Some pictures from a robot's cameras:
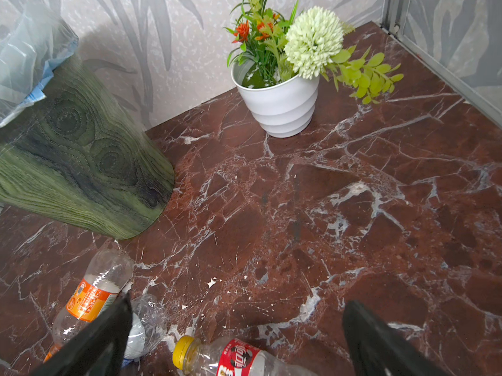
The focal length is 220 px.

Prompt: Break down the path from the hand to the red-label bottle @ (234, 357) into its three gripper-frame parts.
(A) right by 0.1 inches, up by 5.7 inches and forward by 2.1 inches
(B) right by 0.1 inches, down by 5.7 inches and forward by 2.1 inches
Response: (B) right by 0.1 inches, down by 5.7 inches and forward by 2.1 inches

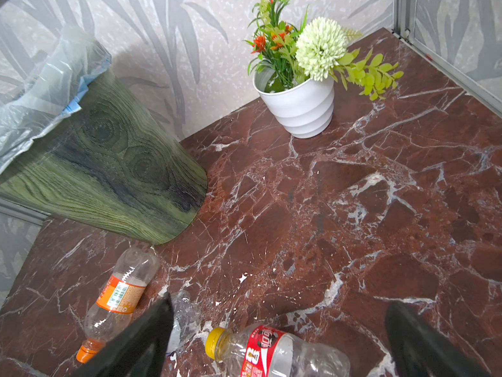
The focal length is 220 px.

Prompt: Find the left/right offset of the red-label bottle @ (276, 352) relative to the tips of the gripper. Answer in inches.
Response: Right by 0.1 inches

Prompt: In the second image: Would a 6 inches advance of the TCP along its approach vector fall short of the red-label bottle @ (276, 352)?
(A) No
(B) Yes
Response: (A) No

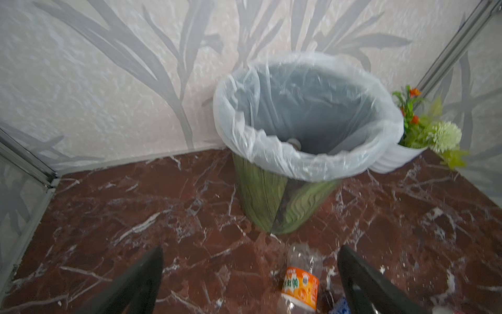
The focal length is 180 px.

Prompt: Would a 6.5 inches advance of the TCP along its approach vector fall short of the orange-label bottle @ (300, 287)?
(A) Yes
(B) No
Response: (B) No

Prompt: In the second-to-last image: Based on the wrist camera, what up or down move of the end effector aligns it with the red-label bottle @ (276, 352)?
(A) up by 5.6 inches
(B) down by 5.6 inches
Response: (B) down by 5.6 inches

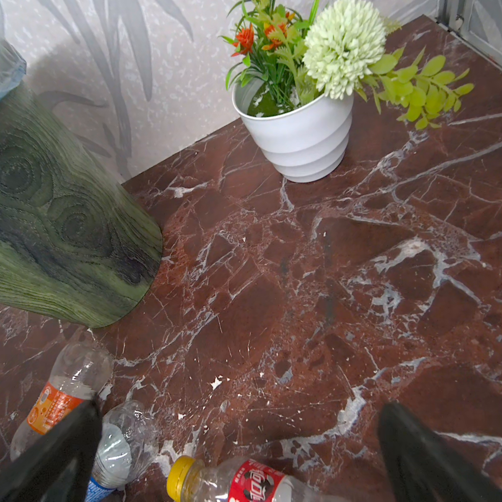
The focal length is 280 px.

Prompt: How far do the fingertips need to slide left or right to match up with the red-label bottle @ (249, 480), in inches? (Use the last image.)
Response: Right by 0.4 inches

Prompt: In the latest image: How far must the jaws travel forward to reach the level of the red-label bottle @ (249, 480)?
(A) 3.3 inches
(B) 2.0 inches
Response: (B) 2.0 inches

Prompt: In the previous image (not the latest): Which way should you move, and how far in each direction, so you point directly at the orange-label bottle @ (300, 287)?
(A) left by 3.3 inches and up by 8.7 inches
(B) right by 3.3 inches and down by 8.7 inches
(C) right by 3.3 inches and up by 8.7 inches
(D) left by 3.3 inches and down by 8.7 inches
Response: (B) right by 3.3 inches and down by 8.7 inches

